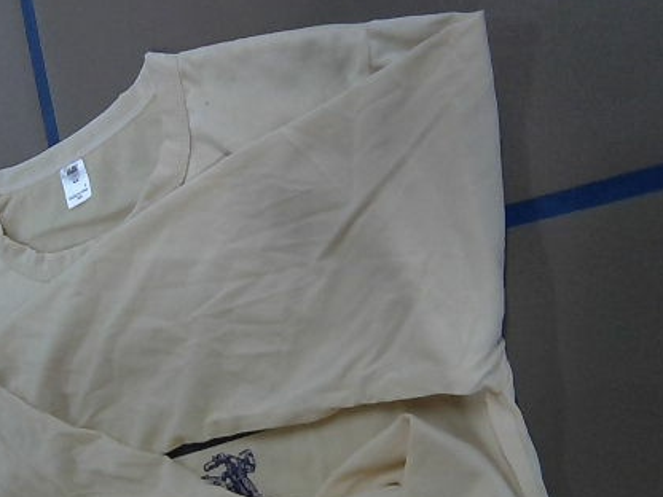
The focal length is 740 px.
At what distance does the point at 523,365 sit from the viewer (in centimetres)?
32.8

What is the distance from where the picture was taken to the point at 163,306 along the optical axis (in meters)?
0.40

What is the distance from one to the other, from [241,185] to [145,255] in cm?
7.2

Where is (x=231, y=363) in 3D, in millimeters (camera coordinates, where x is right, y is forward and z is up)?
(-52, 380, -60)

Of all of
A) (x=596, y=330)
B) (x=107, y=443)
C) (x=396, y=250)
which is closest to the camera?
(x=596, y=330)

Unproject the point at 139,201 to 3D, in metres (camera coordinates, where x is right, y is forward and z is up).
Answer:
(-0.108, 0.409, 0.027)

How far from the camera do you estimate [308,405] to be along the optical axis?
14.45 inches

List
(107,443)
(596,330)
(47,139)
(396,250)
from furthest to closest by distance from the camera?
1. (47,139)
2. (107,443)
3. (396,250)
4. (596,330)

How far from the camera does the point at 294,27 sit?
374mm

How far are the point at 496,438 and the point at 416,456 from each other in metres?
0.04

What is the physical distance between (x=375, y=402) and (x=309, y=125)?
0.14 meters

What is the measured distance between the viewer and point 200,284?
0.39 meters

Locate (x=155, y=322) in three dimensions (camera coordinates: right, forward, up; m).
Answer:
(-0.097, 0.401, -0.041)

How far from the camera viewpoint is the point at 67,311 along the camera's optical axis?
0.43m

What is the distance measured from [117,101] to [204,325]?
143mm

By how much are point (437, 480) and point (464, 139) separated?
15.4cm

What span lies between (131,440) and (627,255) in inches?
10.92

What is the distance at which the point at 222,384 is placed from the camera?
385 millimetres

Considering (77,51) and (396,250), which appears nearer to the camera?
(396,250)

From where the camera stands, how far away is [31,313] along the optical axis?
44.5 cm

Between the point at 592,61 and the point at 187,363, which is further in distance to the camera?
the point at 187,363

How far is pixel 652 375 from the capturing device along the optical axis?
308mm

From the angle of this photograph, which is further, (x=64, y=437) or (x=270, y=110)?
(x=64, y=437)
